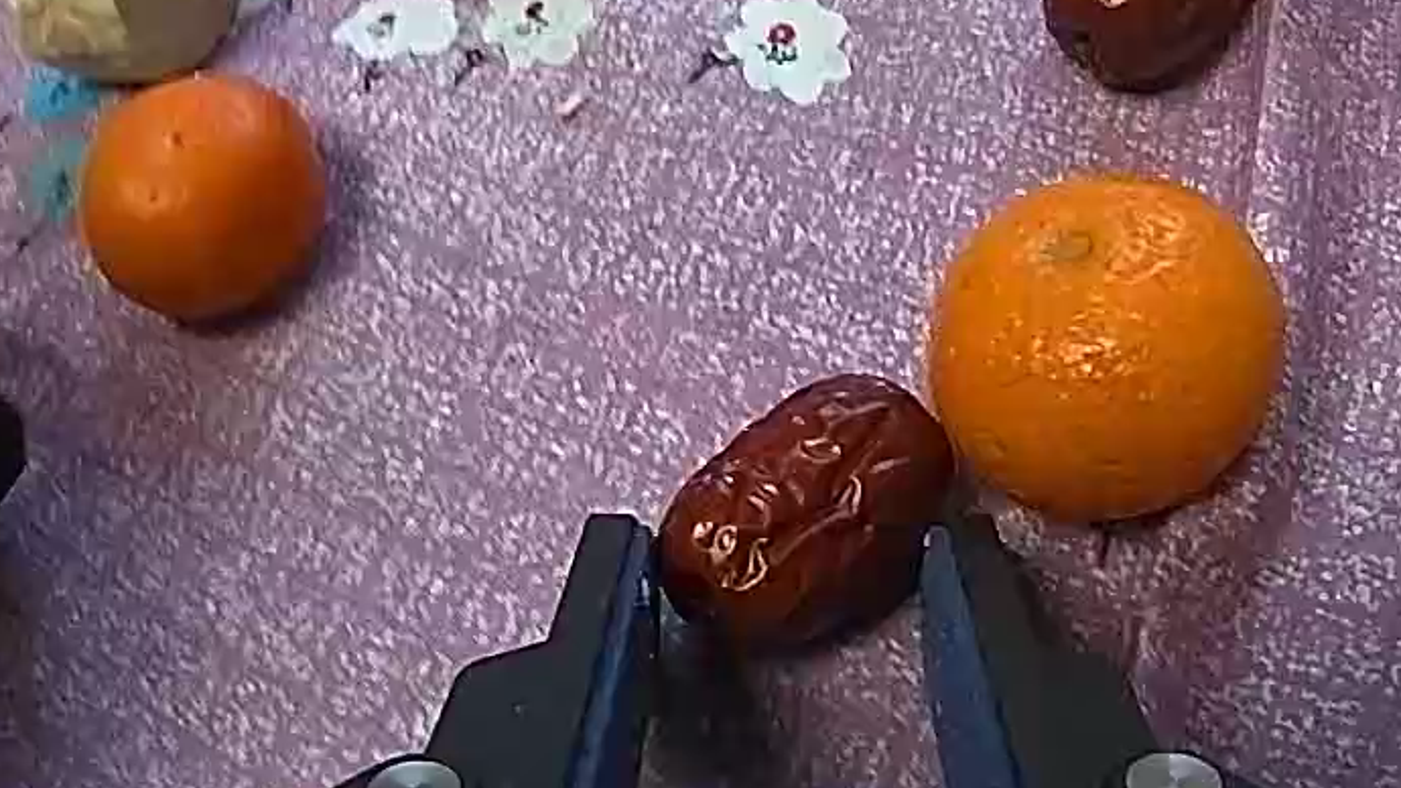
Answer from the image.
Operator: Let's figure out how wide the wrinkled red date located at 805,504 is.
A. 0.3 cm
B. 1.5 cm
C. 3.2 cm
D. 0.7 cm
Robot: C.
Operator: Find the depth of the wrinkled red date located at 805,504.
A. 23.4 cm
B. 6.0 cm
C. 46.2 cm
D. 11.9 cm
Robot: D.
